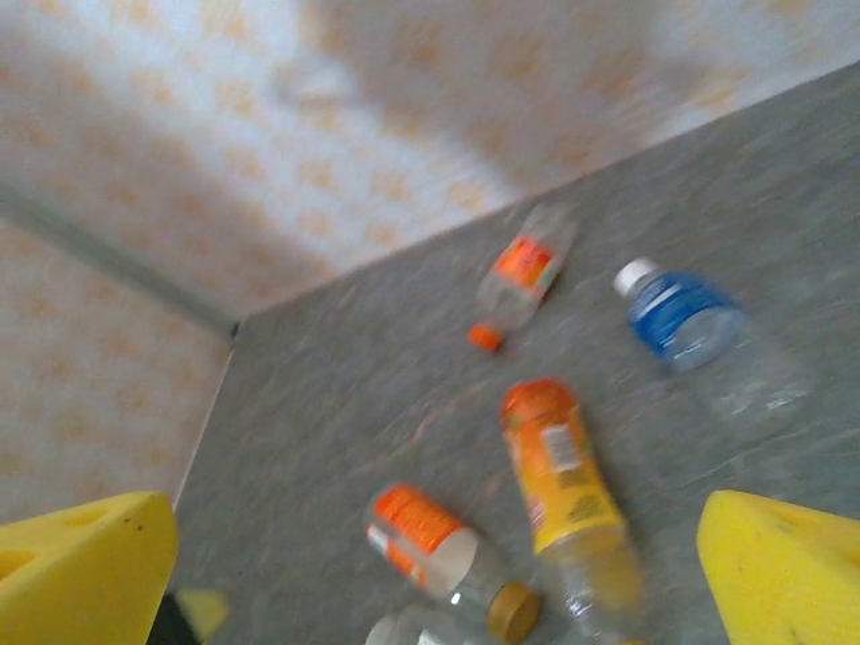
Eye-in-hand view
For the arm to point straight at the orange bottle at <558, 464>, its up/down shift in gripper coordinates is 18 centimeters down.
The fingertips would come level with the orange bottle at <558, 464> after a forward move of 22 centimeters.
